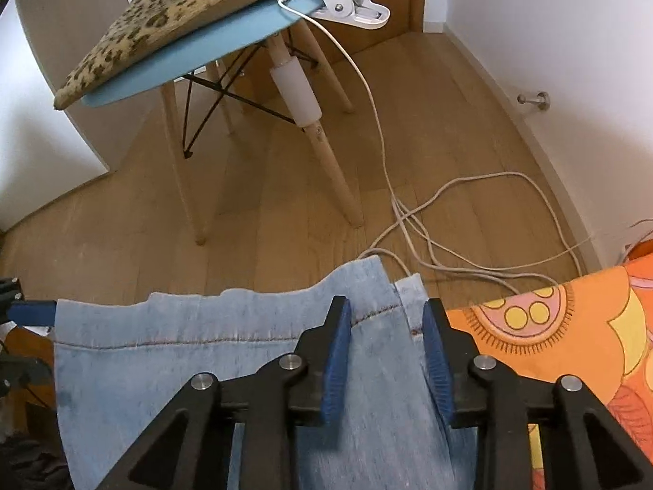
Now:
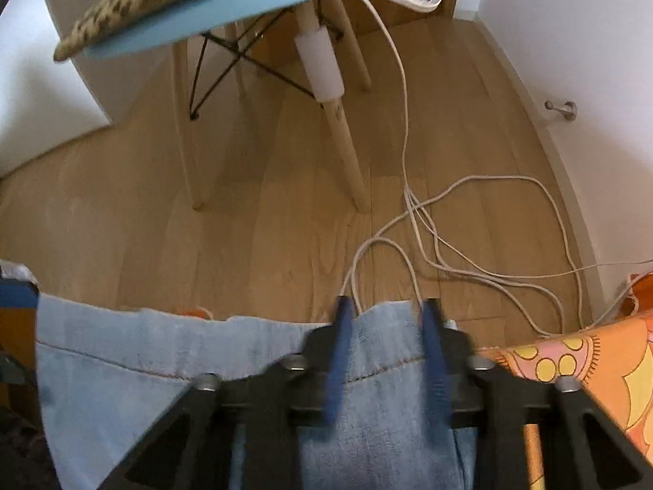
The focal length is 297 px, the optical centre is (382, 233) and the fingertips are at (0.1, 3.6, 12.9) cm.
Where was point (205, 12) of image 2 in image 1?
[187, 55]
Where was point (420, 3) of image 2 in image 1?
[369, 22]
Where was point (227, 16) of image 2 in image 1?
[207, 57]
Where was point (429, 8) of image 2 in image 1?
[378, 25]
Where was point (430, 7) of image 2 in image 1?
[379, 24]
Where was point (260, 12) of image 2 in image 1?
[234, 50]
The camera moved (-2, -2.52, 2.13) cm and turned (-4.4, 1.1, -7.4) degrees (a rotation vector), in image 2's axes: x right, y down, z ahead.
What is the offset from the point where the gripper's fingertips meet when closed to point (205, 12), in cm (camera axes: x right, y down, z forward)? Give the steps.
In image 1: (187, 55)
Lens distortion: too large to triangulate
Estimated depth ≈ 15.9 cm
Right of the camera ≈ -14.6 cm
Down from the camera ≈ -18.2 cm
From the fingertips = (right, down, depth) - fingertips = (-14.6, -18.2, 15.9) - (0.1, 3.6, 12.9) = (-14.7, -21.8, 3.0) cm
Between the fingers? no
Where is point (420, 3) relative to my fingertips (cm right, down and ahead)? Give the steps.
In image 1: (369, 22)
Lens distortion: too large to triangulate
Estimated depth ≈ 18.4 cm
Right of the camera ≈ 3.0 cm
Down from the camera ≈ -18.5 cm
From the fingertips = (right, down, depth) - fingertips = (3.0, -18.5, 18.4) - (0.1, 3.6, 12.9) = (2.9, -22.1, 5.5) cm
Between the fingers? no
